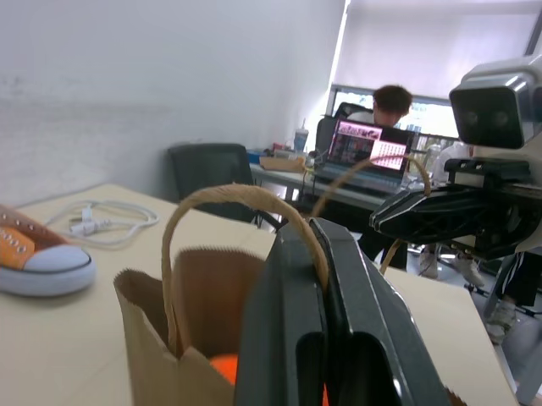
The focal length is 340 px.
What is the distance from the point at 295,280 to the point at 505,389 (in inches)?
19.75

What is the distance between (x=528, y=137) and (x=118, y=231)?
0.595m

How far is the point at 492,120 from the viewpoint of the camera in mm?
189

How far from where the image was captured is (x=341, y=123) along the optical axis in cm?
121.1

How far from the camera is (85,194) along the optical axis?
735 mm

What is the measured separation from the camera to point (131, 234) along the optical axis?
58.8 cm

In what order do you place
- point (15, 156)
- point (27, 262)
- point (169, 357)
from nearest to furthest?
point (169, 357)
point (27, 262)
point (15, 156)

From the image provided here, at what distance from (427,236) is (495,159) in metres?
0.074

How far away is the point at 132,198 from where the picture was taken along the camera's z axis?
0.747 metres

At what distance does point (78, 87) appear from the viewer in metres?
0.748

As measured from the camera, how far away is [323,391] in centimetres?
6.1

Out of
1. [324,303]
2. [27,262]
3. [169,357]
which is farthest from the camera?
[27,262]

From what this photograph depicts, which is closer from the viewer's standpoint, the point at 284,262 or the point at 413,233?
the point at 284,262

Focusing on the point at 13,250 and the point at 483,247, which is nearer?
the point at 483,247

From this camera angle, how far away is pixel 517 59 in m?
0.197

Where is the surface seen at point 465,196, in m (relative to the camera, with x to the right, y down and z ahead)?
(0.113, -0.004, 0.193)

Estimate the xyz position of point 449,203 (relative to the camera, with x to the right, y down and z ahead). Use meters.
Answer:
(0.101, 0.000, 0.188)

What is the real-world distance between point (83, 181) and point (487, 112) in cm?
85.5

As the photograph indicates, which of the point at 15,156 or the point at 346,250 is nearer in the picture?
the point at 346,250

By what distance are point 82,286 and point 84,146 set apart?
51.5 centimetres

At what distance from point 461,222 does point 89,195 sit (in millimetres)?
745

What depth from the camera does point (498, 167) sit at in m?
0.198

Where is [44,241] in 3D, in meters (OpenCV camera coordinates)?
(-0.287, 0.048, 0.417)
